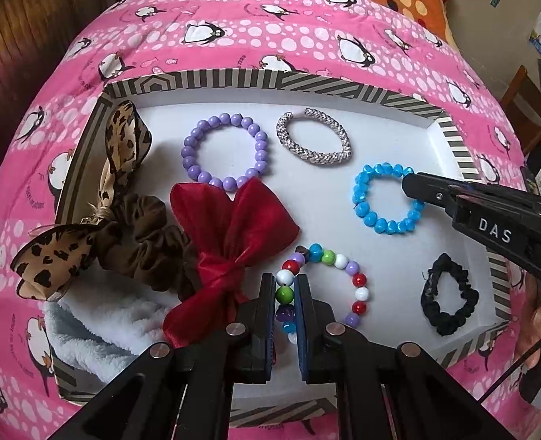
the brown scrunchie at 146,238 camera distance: 12.0 centimeters
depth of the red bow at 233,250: 12.7 centimeters
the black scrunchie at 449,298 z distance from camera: 15.7 centimeters
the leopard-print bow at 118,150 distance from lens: 12.4 centimeters
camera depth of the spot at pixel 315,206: 17.0 centimeters
